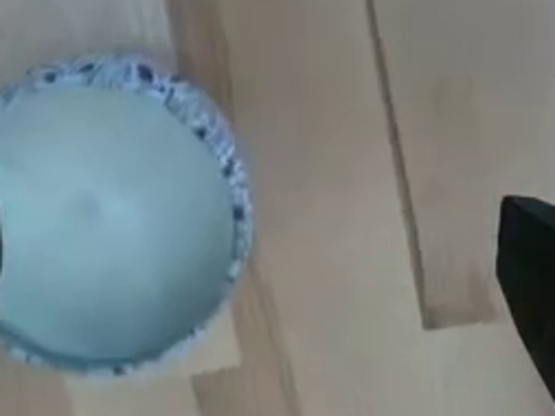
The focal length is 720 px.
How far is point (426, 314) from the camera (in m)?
0.172
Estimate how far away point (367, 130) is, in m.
0.165
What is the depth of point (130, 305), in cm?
14.3
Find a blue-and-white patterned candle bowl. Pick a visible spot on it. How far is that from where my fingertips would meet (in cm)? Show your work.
Where the fingertips would meet: pixel (267, 236), depth ≈ 10.9 cm
Blue-and-white patterned candle bowl: pixel (97, 149), depth ≈ 14.0 cm
Forward = object depth − fingertip depth = 14.0 − 10.9 = 3.1 cm
Right of the fingertips ≈ -3.0 cm
Down from the fingertips ≈ -1.2 cm
Straight-line distance = √(forward² + right² + down²) = √(3.1² + (-3.0)² + (-1.2)²) = 4.5 cm
